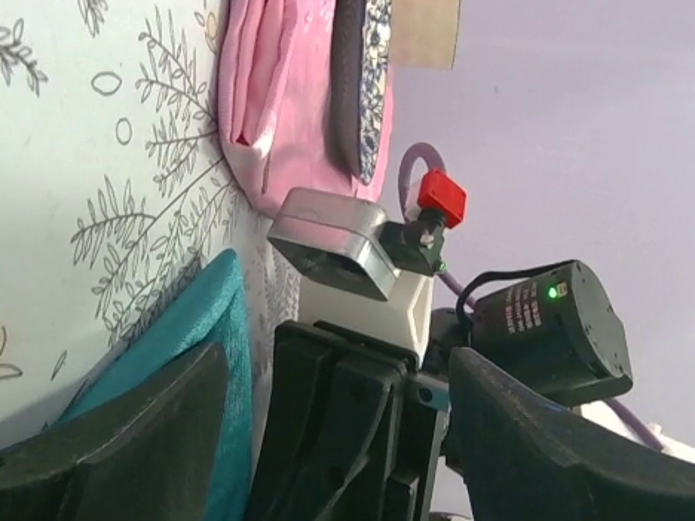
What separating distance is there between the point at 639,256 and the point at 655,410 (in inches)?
8.98

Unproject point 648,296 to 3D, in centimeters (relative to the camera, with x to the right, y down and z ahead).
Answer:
(39.7, 4.7, 76.8)

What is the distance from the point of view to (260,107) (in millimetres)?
178

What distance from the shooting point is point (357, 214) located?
20.8cm

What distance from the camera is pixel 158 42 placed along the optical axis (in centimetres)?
13.8

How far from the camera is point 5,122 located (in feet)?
0.292

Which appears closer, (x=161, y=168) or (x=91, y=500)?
(x=91, y=500)

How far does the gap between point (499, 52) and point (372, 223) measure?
0.584 metres

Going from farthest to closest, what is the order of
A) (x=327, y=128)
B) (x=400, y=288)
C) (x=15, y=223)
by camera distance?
(x=327, y=128) → (x=400, y=288) → (x=15, y=223)

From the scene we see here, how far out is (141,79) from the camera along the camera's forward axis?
132 mm

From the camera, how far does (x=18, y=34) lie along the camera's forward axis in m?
0.091

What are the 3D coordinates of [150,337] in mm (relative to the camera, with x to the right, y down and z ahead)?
(-47, 18, 137)

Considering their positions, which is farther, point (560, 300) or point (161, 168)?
point (560, 300)

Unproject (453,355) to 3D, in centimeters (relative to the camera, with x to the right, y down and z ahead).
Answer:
(2.6, 2.3, 14.2)

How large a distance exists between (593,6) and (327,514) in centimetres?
67.3

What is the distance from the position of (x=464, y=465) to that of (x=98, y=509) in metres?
0.082

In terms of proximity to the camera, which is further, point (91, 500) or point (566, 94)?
point (566, 94)

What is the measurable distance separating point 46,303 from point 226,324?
0.212 ft

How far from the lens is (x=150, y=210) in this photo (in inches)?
5.57

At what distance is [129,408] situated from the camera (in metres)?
0.096

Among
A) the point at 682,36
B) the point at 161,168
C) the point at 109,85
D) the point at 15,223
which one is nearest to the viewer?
the point at 15,223

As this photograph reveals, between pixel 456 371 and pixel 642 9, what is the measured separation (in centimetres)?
69.9

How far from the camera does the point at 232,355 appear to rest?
17.0 cm
